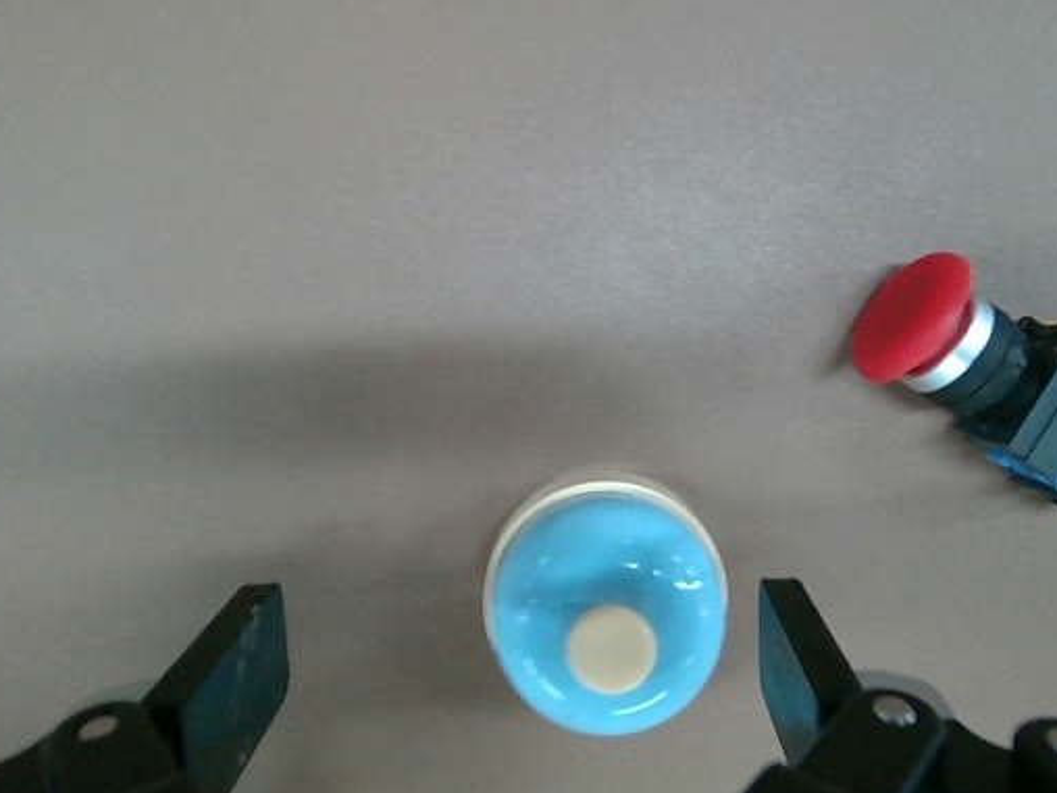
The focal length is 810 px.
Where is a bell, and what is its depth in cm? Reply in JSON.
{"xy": [602, 629], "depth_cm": 18.2}
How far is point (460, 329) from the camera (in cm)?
21.9
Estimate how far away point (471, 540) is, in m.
0.22
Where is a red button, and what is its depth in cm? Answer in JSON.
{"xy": [920, 321], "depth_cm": 19.3}
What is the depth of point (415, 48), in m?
0.22
